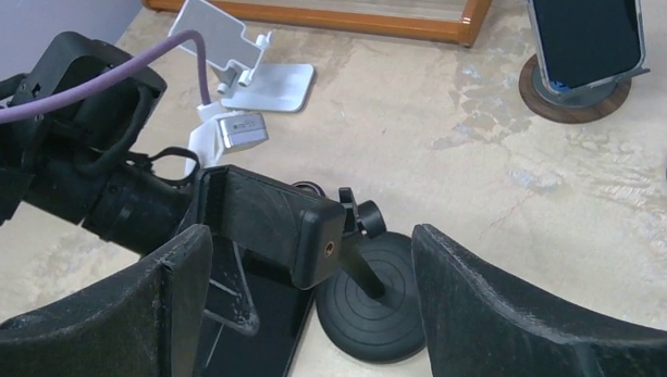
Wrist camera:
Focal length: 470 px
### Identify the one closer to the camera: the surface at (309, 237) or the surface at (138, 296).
The surface at (138, 296)

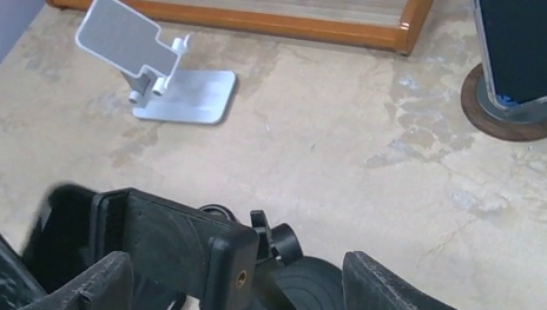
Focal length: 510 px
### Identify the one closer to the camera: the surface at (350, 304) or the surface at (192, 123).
The surface at (350, 304)

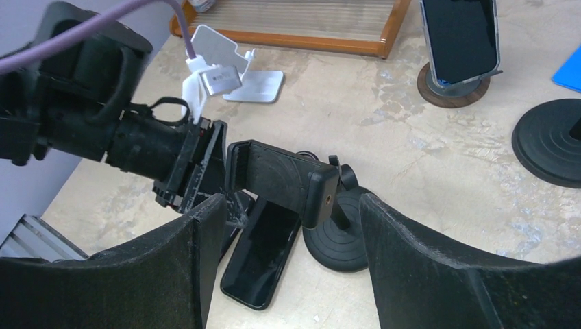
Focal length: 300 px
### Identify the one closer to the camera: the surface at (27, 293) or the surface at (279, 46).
The surface at (27, 293)

